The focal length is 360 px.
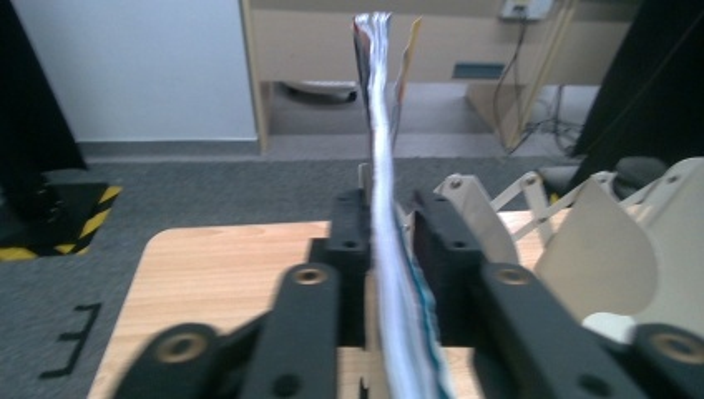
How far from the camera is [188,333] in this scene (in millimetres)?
62

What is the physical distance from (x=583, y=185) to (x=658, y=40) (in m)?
1.209

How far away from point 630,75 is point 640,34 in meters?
0.129

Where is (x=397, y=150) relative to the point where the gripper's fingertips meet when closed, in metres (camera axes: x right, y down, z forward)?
(0.197, -0.234, 1.552)

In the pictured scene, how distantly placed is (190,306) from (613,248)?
38.2cm

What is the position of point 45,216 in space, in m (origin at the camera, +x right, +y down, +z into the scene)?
(-1.032, 0.058, 1.200)

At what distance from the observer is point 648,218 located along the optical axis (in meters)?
0.347

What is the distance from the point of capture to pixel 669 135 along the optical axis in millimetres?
1281

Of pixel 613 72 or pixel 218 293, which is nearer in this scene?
pixel 218 293

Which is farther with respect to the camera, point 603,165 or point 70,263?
point 603,165

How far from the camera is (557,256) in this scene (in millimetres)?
355

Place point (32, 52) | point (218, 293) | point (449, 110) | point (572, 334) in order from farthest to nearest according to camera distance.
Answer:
point (449, 110) > point (32, 52) > point (218, 293) > point (572, 334)

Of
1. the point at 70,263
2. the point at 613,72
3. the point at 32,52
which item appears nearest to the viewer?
the point at 32,52

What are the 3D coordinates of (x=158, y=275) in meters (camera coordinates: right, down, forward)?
(-0.206, 0.080, 0.379)

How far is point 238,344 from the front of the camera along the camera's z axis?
0.210ft

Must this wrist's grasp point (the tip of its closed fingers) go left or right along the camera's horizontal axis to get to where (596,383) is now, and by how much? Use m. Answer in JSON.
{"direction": "right", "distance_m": 0.023}

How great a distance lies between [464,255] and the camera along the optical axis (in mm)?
78

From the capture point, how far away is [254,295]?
370mm

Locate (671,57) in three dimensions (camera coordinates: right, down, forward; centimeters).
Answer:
(99.3, -44.3, 111.6)

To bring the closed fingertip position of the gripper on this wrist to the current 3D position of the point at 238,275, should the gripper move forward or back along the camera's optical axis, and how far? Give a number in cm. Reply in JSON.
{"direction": "forward", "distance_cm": 27.4}

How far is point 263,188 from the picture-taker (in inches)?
56.07

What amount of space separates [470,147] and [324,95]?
84.8 cm

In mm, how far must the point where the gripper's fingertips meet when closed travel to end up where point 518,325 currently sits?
59

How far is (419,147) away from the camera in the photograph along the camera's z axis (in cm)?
170.0

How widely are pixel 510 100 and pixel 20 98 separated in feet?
5.941

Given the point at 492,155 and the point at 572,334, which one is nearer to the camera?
the point at 572,334

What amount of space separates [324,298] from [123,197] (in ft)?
5.073
